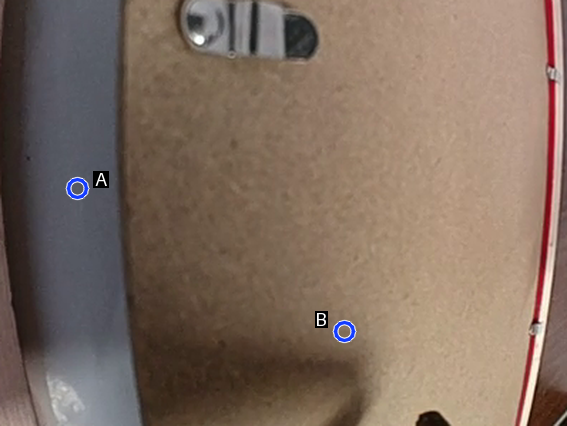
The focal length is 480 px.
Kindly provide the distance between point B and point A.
8.0 cm

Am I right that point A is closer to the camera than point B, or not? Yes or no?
no

